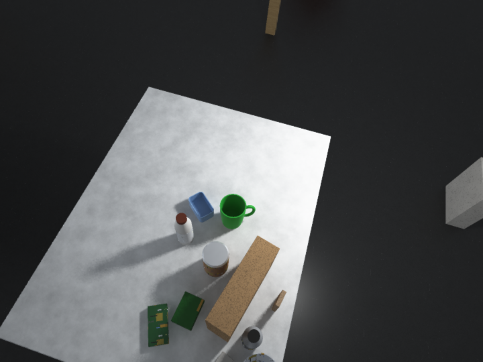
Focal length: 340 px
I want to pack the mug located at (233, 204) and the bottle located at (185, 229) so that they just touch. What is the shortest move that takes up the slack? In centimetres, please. 9.1 cm
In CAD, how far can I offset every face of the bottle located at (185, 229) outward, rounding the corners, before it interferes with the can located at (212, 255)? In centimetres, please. 6.6 cm
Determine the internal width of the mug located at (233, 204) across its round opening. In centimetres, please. 7.3 cm
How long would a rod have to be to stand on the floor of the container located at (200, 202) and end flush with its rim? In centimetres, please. 3.5 cm
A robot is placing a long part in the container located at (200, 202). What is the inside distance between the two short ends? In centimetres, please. 7.9 cm
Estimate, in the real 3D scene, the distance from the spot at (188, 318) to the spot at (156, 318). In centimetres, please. 8.7 cm
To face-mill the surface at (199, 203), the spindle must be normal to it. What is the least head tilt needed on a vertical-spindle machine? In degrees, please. 0°
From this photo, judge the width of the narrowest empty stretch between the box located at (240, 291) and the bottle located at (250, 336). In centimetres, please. 2.2 cm
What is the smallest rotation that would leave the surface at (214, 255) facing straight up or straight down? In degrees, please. 0°
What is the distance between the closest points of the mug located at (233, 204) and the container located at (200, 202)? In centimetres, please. 2.4 cm
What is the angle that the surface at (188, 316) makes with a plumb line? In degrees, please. 90°
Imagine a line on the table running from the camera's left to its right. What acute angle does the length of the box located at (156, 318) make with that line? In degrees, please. 81°
